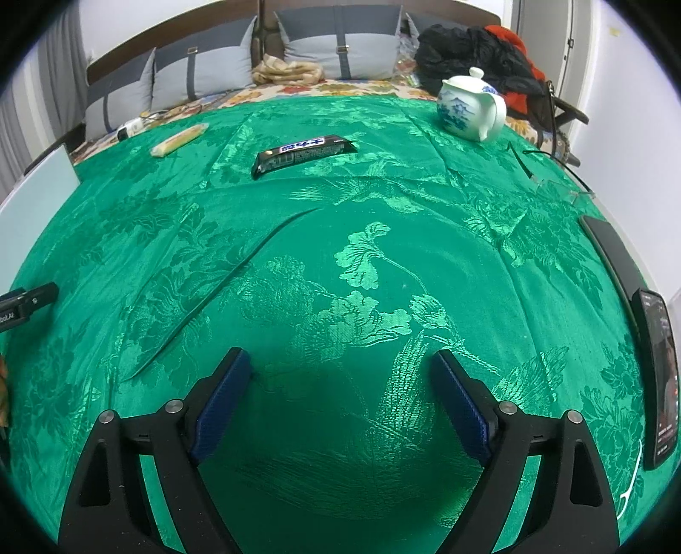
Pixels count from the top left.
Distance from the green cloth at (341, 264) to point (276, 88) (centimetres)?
106 cm.

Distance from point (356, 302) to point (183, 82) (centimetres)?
136 cm.

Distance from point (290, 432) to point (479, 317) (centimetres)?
11 cm.

